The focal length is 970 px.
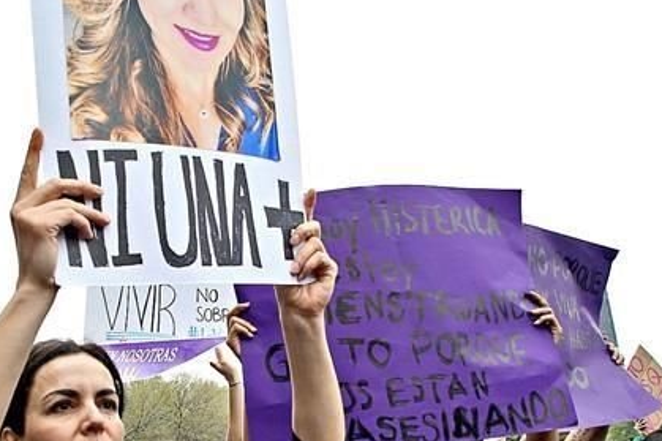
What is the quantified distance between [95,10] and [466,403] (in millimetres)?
1709

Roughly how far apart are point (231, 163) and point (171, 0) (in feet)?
1.41

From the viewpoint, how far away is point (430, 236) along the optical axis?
135 inches

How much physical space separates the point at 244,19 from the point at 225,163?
1.40ft

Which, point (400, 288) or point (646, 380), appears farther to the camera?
point (646, 380)

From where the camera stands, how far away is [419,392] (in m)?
3.05

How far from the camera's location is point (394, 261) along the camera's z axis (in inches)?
129

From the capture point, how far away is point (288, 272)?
7.26ft

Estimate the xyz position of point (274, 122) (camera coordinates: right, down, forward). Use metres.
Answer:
(-0.14, -0.24, 2.41)

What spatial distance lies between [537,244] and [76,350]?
2.18 m

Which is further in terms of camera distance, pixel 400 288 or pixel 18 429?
pixel 400 288

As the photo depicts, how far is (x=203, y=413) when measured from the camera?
50.9 meters

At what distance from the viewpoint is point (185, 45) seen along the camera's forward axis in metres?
2.33

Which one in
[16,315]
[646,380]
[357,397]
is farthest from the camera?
[646,380]

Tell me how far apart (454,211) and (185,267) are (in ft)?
5.48

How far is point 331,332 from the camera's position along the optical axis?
2997mm

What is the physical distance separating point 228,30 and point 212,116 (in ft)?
0.86

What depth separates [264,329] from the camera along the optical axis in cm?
307

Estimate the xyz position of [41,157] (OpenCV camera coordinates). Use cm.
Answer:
(-59, -13, 195)

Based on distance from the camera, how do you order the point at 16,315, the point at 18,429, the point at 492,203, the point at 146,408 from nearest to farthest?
the point at 16,315
the point at 18,429
the point at 492,203
the point at 146,408

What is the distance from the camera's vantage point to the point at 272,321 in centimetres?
308

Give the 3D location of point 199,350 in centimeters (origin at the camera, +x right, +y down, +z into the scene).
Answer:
(-77, 76, 562)

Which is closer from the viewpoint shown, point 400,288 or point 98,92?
point 98,92
